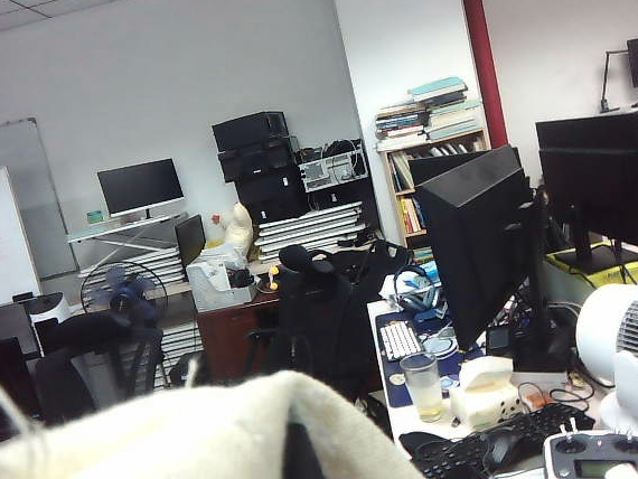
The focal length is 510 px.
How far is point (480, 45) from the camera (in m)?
3.491
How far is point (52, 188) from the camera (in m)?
3.834
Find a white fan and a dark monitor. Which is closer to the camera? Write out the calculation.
White fan: pixel (624, 330), depth ~ 93.4 cm
Dark monitor: pixel (141, 187), depth ~ 366.8 cm
Comparison: 93.4 < 366.8
Answer: white fan
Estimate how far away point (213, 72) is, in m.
3.753
